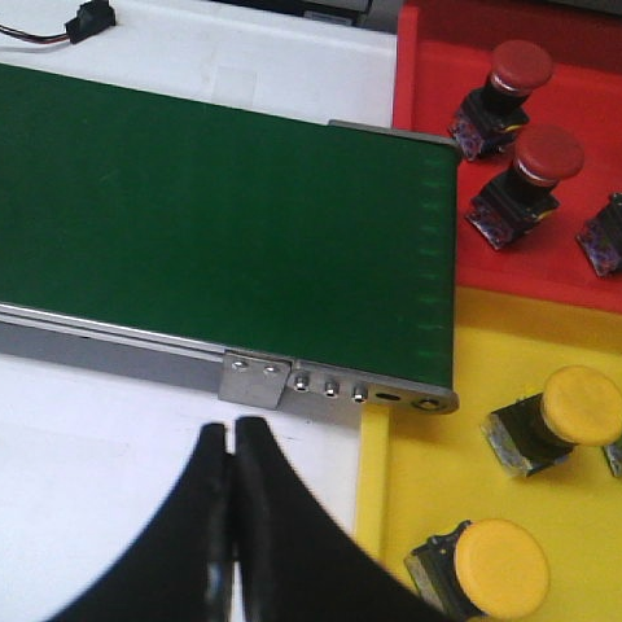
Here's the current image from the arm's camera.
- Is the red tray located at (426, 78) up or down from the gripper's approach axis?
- The gripper should go up.
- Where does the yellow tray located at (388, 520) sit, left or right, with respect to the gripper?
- Right, judging by the image.
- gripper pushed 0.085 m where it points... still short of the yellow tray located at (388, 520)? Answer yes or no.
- yes
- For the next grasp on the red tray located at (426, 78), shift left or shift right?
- Right, no doubt.
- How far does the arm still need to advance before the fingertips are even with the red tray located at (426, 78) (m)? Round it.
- 0.42 m along the approach axis.
